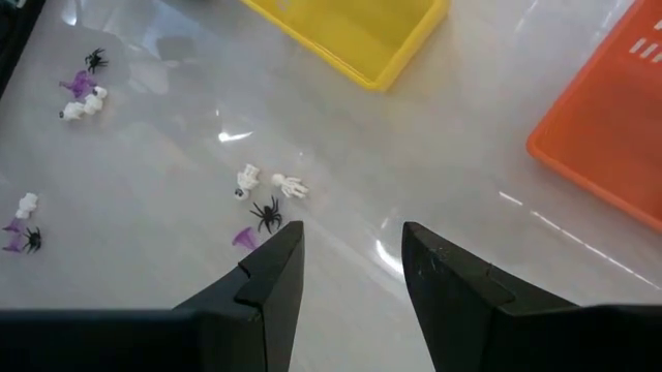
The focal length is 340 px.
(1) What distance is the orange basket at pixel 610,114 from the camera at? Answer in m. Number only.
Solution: 0.230
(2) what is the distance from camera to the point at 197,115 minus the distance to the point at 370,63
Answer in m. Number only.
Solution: 0.065
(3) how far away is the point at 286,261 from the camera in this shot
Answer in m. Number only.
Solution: 0.076
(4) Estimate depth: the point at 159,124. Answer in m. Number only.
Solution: 0.370
